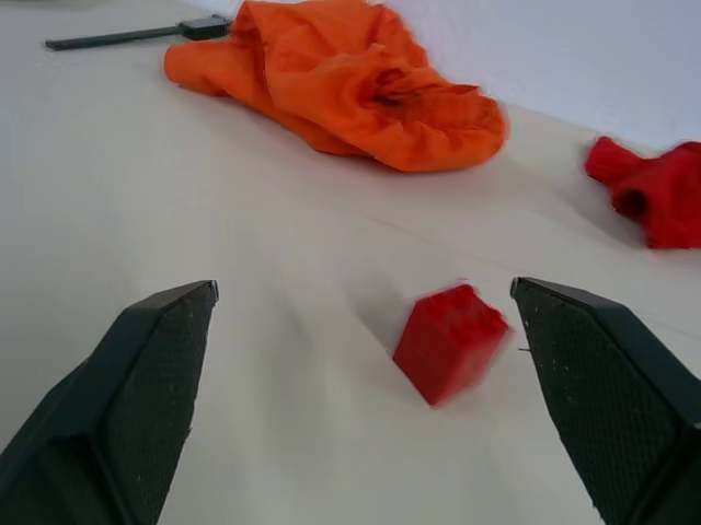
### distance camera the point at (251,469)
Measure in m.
It's about 0.147 metres away.

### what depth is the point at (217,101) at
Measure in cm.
Around 43.0 centimetres.

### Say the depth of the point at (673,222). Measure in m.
About 0.327 metres.

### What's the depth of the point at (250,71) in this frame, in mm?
About 379 millimetres.

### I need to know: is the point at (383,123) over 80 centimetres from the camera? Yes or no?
No

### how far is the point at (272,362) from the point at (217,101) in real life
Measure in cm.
roughly 33.0 centimetres

